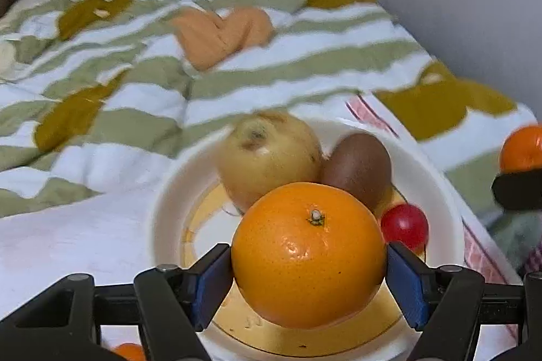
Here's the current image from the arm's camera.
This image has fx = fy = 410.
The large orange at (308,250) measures 5 cm across.
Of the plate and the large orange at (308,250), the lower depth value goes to the large orange.
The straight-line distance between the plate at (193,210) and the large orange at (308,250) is 17 cm.
